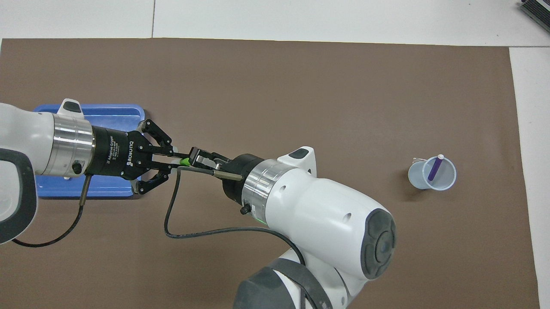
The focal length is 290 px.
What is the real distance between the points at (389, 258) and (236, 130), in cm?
65.2
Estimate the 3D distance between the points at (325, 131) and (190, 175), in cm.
42.5
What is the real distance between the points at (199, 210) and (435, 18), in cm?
96.3
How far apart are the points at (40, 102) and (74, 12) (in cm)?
30.8
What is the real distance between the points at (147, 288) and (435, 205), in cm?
85.7
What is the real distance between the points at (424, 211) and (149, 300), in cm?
82.0
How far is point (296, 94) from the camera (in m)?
0.92
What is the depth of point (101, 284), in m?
0.82
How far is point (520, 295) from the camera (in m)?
0.82
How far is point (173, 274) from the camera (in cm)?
82.4
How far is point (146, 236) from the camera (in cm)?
83.9
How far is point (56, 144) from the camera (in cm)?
38.8
